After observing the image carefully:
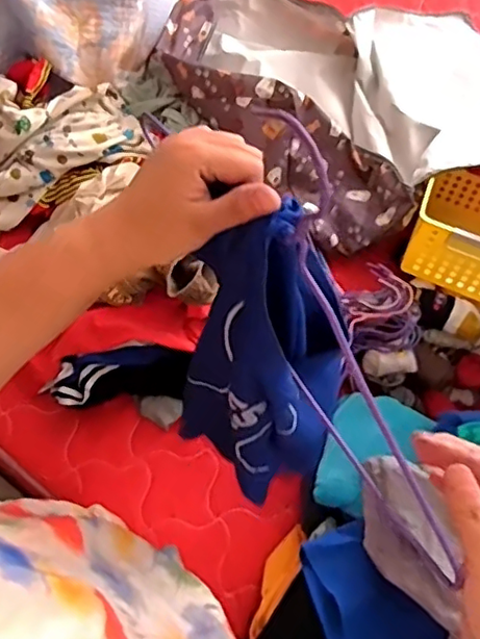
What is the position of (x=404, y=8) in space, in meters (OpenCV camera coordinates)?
(0.365, -0.694, 1.335)

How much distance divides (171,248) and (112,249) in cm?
3.7

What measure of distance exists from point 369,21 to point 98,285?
1.083 meters

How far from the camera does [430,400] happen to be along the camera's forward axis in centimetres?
100.4

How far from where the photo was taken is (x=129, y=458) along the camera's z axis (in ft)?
3.333

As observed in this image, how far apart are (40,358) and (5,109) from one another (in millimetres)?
469

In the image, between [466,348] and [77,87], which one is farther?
[77,87]

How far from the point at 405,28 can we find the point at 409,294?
26.78 inches

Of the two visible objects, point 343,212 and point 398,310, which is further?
point 343,212

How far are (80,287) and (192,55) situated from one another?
936 mm

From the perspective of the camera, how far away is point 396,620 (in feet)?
2.660

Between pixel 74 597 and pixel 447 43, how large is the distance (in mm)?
1334

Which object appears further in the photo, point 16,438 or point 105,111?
point 105,111

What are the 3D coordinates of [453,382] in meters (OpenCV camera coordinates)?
(0.330, 0.094, 0.997)

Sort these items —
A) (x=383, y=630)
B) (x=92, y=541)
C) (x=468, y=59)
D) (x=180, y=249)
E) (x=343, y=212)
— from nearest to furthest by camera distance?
1. (x=180, y=249)
2. (x=92, y=541)
3. (x=383, y=630)
4. (x=343, y=212)
5. (x=468, y=59)

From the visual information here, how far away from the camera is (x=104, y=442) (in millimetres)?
1023

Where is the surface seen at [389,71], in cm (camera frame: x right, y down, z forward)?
(29.5, -49.3, 119.4)

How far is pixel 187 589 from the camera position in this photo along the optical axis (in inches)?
19.05

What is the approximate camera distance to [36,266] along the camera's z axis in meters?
0.359

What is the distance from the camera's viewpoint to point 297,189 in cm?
112.0

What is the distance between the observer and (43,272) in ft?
1.184

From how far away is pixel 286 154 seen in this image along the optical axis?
1076 millimetres

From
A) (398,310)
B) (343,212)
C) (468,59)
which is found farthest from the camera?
(468,59)
